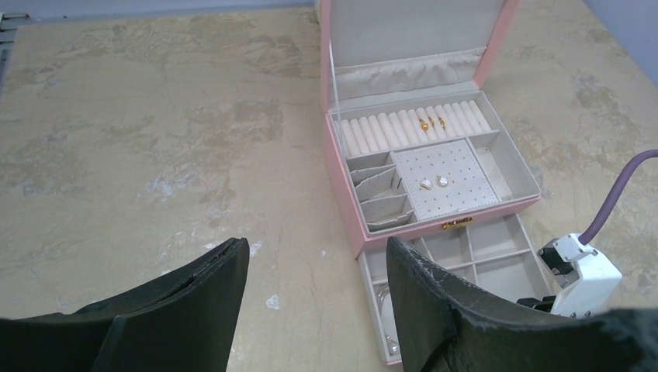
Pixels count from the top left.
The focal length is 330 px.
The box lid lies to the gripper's right.
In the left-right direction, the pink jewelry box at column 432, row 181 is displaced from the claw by 13 centimetres to the right.
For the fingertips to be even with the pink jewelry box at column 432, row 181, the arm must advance 19 centimetres.
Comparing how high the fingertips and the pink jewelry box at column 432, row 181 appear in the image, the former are lower.
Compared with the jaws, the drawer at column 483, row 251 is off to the right.
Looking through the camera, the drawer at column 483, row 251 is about 44 centimetres away.
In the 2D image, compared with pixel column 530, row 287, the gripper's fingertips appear higher.
